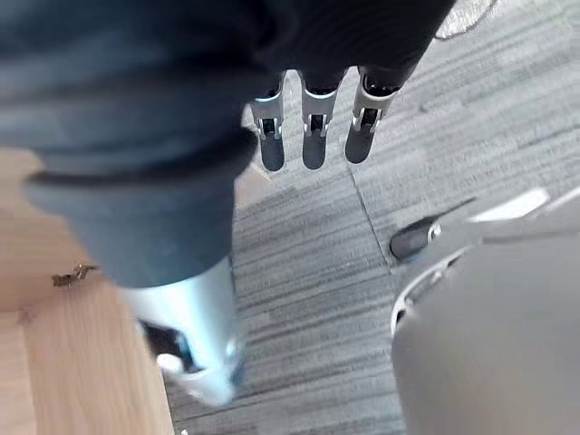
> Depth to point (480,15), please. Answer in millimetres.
~544 millimetres
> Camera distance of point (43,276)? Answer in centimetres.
~52 centimetres
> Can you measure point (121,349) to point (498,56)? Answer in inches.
~40 inches
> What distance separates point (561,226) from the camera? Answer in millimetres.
~140 millimetres
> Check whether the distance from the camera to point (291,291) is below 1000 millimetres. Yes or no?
yes
